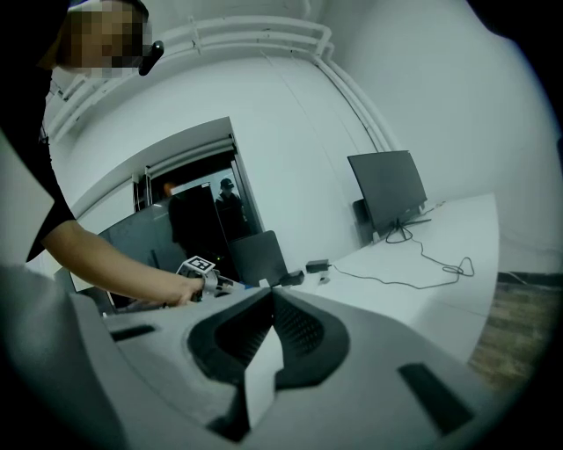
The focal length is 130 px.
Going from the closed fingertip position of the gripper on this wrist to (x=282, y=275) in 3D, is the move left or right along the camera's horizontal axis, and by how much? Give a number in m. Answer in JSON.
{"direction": "right", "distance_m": 0.038}

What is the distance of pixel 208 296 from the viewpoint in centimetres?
25.4

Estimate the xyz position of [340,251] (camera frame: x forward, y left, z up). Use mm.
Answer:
(715, -376, -159)

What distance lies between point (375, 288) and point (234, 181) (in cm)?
101.7

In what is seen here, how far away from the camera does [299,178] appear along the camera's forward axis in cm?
71.3

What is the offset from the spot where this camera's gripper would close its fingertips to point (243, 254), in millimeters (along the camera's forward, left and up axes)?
(434, 129, -74)

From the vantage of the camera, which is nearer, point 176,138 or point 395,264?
point 395,264

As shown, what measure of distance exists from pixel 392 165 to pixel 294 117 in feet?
2.275

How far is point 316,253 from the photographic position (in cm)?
68.5

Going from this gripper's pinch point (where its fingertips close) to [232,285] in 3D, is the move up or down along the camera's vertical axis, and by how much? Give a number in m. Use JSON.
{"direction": "down", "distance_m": 0.105}

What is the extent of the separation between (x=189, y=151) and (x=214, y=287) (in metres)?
0.983

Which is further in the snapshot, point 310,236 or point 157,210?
point 310,236

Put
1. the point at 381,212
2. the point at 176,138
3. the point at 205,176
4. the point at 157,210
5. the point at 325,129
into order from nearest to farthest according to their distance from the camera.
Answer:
the point at 157,210
the point at 381,212
the point at 176,138
the point at 325,129
the point at 205,176

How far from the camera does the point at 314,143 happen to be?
2.495 ft

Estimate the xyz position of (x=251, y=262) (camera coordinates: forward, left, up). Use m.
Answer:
(0.543, 0.103, -0.161)

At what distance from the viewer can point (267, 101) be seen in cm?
74.4

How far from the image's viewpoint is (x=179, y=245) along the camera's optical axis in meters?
0.367

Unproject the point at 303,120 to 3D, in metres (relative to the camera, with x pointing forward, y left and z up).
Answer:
(0.768, -0.188, 0.711)

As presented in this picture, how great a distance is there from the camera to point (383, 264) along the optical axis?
40.7 centimetres

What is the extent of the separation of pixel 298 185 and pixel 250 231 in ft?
1.515

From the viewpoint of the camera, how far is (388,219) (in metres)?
0.543

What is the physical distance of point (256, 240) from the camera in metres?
0.554

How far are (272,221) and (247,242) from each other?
176 millimetres

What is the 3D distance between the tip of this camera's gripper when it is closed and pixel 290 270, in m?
0.580

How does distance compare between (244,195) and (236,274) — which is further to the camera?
(244,195)

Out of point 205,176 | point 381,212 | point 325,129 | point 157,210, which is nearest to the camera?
point 157,210

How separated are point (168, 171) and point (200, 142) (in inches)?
12.77
